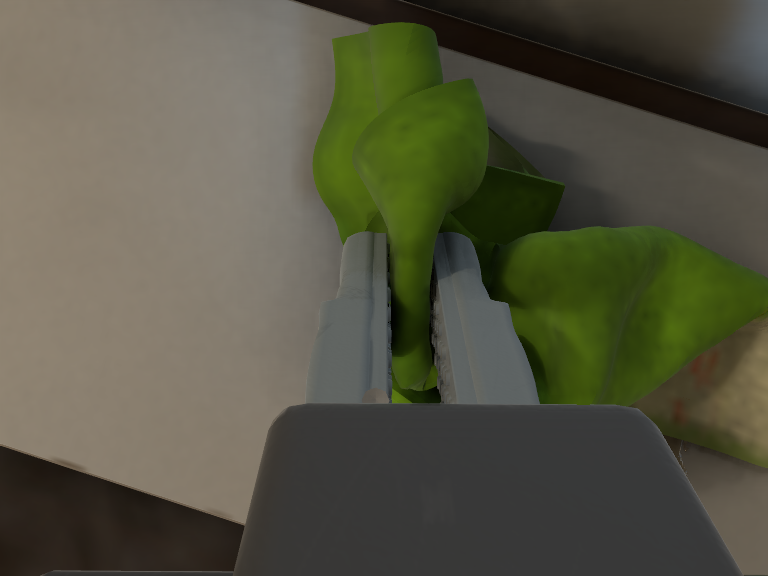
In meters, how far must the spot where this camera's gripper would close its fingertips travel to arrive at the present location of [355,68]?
0.05

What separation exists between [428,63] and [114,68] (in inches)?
4.13

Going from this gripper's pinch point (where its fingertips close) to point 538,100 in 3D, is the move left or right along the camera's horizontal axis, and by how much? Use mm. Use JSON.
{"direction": "right", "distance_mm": 40}

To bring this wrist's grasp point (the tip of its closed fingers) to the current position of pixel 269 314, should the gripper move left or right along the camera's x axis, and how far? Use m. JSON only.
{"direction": "left", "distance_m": 0.040}

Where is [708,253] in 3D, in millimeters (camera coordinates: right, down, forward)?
(84, -9, 162)

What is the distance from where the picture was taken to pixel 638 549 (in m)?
0.04

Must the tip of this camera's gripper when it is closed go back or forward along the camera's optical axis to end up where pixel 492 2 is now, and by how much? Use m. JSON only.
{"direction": "forward", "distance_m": 0.020}

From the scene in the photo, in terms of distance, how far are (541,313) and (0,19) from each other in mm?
182

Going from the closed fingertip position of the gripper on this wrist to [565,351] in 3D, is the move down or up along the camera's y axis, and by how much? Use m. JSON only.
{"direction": "down", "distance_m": 0.022}

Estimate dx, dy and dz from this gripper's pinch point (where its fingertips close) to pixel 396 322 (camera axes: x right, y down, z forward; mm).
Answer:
(-4, 15, -28)

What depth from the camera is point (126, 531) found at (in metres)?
0.19

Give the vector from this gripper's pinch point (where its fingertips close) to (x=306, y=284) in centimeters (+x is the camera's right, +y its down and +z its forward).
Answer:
(-2.9, 0.6, 1.6)

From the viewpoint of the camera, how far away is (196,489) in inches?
7.06

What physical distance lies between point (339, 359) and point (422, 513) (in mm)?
71

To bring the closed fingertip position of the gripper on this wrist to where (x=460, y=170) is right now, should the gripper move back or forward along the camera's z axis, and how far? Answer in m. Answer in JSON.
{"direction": "back", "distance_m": 0.031}

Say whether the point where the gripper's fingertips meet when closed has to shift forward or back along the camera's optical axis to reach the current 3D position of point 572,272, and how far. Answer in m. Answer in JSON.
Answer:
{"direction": "back", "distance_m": 0.026}

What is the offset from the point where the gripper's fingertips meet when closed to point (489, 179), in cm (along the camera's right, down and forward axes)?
(2.2, -2.2, 0.1)

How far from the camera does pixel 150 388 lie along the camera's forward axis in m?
0.18

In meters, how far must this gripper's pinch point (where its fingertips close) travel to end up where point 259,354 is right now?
0.05

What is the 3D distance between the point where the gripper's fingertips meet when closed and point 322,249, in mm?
30
